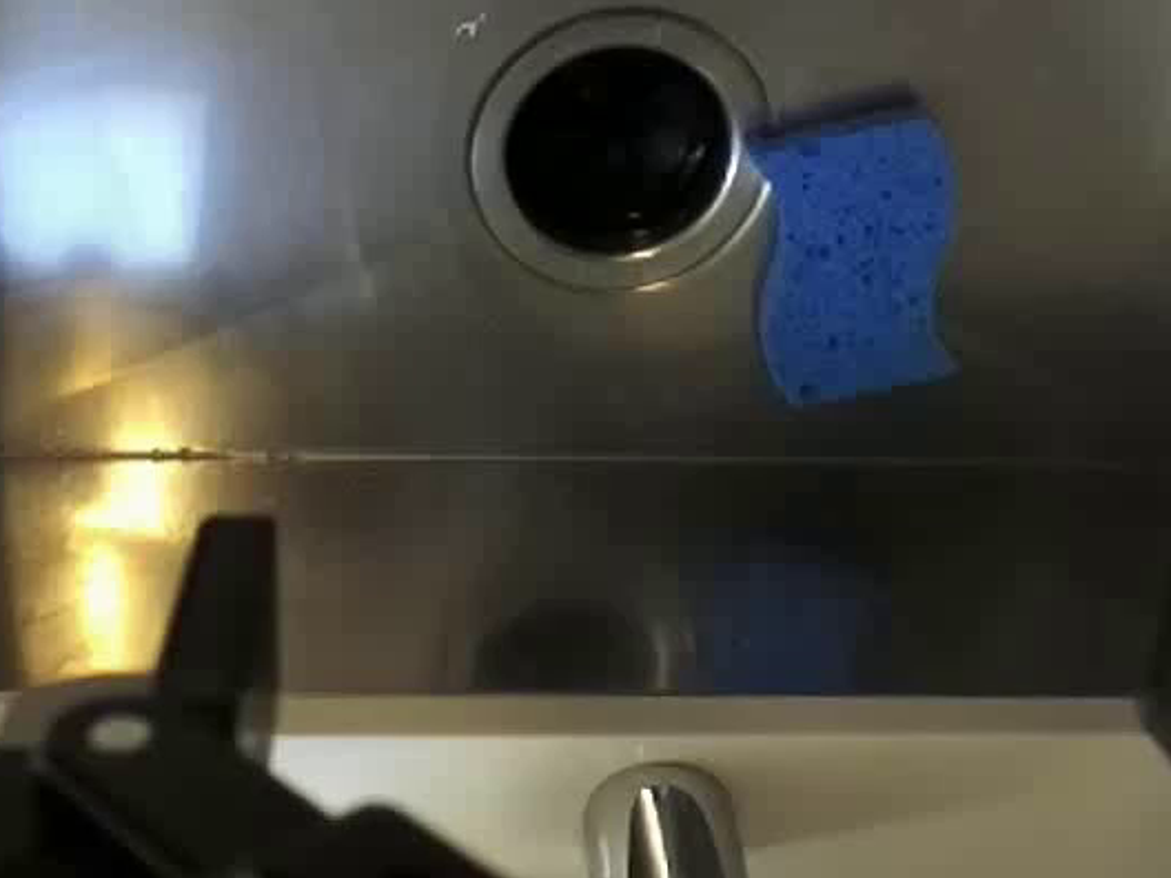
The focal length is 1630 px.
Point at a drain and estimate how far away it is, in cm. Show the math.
Location: (617, 189)
Endpoints: (612, 289), (620, 12)
Size in the image = √((620 - 612)² + (289 - 12)²) = 277 px
Real size ≈ 10.9 cm
Depth = focal length · real size / size in the image = 1630 · 10.9 / 277 = 64.1 cm
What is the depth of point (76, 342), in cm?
64.7
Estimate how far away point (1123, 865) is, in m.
0.59
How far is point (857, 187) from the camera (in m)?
0.61
